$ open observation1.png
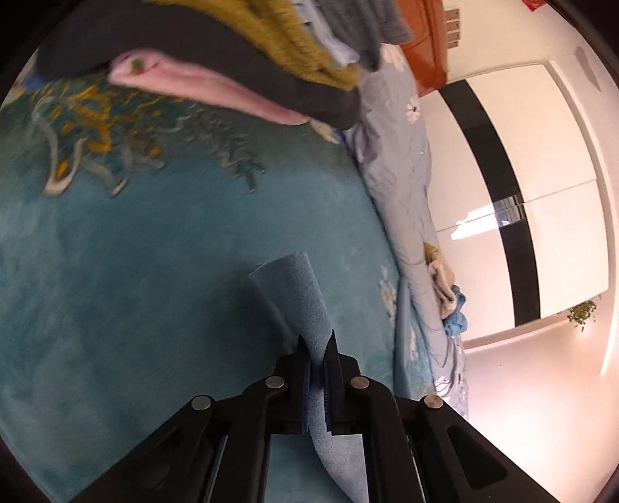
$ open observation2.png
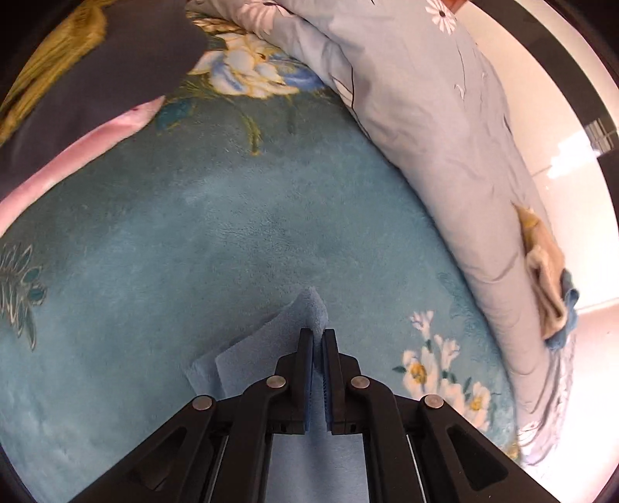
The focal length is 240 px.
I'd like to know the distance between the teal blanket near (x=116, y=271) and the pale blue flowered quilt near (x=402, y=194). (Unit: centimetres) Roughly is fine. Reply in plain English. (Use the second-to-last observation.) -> That's roughly 55 cm.
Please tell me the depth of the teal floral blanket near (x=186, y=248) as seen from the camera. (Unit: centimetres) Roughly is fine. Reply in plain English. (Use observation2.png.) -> Close to 14 cm.
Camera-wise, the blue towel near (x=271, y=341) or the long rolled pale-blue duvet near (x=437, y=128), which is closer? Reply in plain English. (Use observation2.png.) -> The blue towel, it seems.
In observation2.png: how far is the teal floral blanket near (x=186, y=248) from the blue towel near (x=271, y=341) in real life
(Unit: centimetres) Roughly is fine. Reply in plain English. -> It's about 8 cm.
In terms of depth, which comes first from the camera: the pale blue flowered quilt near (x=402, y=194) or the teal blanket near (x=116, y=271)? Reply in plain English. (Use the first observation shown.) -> Closer: the teal blanket
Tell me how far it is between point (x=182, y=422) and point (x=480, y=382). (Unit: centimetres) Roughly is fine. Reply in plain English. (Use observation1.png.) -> 357 cm or so.
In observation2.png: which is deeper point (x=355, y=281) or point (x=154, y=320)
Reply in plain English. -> Point (x=355, y=281) sits farther back.
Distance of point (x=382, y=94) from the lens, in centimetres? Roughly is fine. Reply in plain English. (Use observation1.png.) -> Depth: 44 cm.
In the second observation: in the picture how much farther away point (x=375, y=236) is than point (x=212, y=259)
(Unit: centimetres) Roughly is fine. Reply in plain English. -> My estimate is 7 cm.
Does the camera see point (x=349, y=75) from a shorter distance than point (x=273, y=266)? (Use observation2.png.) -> no
